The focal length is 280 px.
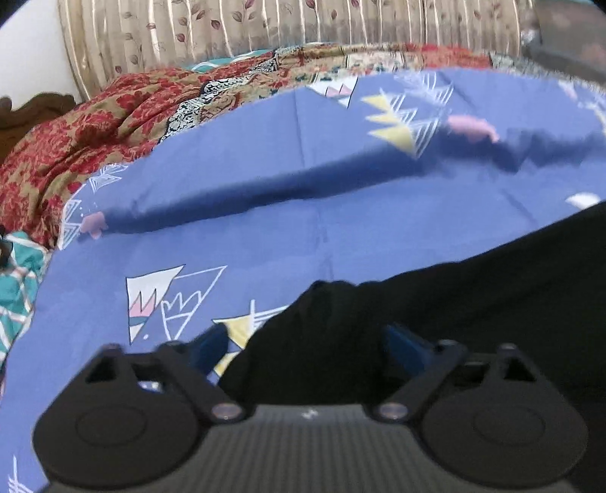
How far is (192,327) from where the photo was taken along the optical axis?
227 millimetres

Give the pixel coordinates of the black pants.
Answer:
(454, 303)

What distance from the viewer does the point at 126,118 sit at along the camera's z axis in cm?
49.6

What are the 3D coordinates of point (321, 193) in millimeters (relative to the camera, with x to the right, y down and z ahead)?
(14, -83, 342)

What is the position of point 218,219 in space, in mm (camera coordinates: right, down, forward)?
(-118, -53, 349)

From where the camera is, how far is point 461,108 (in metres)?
0.32

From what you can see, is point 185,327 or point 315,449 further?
point 185,327

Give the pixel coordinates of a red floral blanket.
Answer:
(94, 125)

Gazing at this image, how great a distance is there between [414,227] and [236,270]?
0.19 meters

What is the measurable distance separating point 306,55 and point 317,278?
744 millimetres

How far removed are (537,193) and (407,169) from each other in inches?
7.57

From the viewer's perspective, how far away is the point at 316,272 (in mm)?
251

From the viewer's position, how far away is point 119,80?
624mm

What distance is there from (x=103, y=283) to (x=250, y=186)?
9.35 inches

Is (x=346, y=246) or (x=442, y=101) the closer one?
(x=346, y=246)

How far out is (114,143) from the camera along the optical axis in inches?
19.85

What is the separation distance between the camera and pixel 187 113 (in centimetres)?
44.4

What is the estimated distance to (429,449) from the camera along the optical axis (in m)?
0.05

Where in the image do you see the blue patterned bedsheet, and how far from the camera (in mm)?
[264,235], 304 mm
